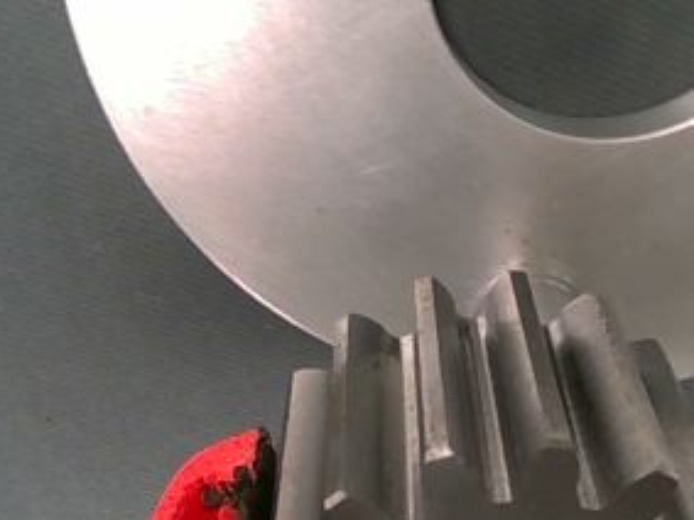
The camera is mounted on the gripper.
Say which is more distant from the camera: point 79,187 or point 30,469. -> Point 30,469
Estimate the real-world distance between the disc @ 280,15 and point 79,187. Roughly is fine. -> 4 centimeters
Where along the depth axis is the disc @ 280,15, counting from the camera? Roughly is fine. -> 11 centimeters
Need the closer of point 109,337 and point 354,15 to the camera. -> Point 354,15
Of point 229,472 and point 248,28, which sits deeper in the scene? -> Point 248,28
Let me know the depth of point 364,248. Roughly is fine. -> 13 centimeters
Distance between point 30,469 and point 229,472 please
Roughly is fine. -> 9 centimeters
